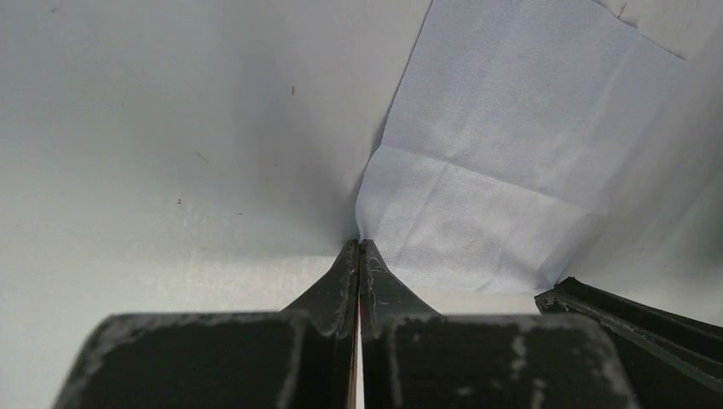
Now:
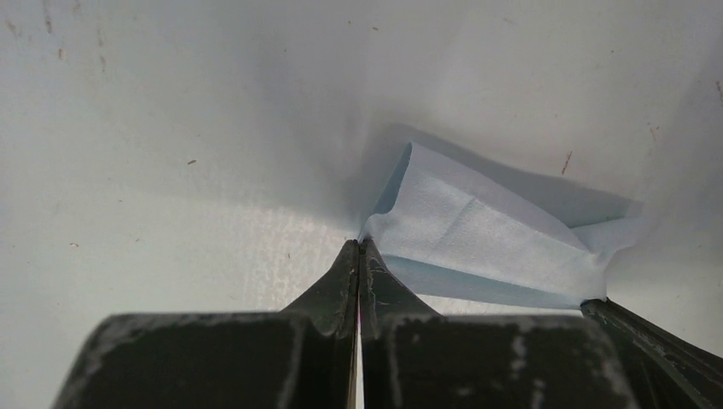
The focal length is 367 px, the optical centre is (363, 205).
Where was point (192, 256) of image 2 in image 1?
[148, 63]
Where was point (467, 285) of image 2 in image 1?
[496, 174]
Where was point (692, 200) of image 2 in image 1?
[707, 99]
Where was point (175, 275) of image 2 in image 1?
[114, 97]
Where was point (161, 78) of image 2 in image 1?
out of view
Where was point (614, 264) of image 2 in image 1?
[629, 172]
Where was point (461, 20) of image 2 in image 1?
out of view
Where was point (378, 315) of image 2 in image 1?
on the gripper
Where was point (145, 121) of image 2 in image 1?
out of view
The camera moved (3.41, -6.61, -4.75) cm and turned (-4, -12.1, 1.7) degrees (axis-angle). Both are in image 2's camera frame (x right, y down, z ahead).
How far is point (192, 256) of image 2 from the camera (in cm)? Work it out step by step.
Match in image 1: (148, 63)
Lens distortion: small
Without the rotation = (148, 63) rotated by (4, 12.1, -1.7) degrees = (234, 53)
Shift in y = 53 - 256 = -203 px
Pixels from centre = 53 - 205 = -152 px
Depth = (focal length × move down - pixels from centre × move ahead) / shift = (367 × (-6.61) - (-152) × (-4.75)) / (-203) = (-2425.87 - 722) / (-203) = -3147.87 / (-203) = 15.5 cm
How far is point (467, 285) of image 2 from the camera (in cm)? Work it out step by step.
Match in image 1: (496, 174)
Lens distortion: small
Without the rotation = (496, 174) rotated by (4, 12.1, -1.7) degrees = (593, 137)
Shift in y = 137 - 285 = -148 px
Pixels from centre = 137 - 205 = -68 px
Depth = (focal length × move down - pixels from centre × move ahead) / shift = (367 × (-6.61) - (-68) × (-4.75)) / (-148) = (-2425.87 - 323) / (-148) = -2748.87 / (-148) = 18.6 cm
